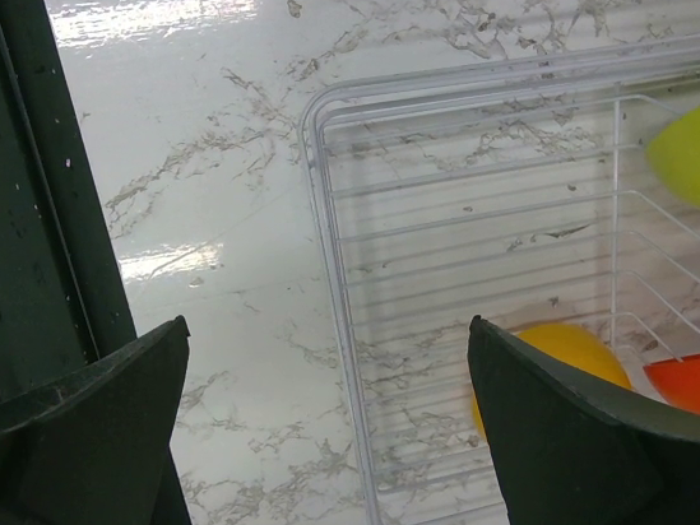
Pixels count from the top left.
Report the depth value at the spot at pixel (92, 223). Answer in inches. Close to 12.2 inches.
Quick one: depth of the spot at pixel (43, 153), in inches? It's 11.6 inches away.
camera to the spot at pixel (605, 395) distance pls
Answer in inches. 3.6 inches.
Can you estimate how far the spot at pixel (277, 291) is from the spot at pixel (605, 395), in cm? 26.7 centimeters or so.
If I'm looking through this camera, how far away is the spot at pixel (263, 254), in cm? It's about 33.1 centimeters away.
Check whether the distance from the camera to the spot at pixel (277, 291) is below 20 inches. Yes
